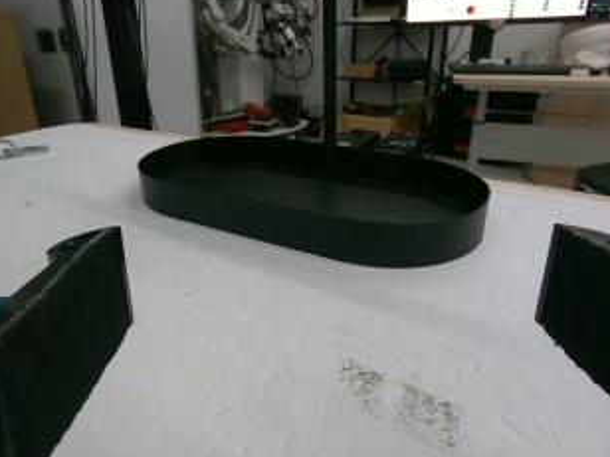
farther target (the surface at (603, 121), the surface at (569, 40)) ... The surface at (603, 121).
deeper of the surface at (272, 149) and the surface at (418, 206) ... The surface at (272, 149).
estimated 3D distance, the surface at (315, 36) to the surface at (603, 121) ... 2.16 m.
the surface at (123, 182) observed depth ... 0.42 m.
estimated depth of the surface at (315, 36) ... 3.39 m.
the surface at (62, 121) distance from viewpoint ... 2.32 m.
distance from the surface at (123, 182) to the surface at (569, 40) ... 1.66 m.
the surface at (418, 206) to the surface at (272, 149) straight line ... 0.17 m.
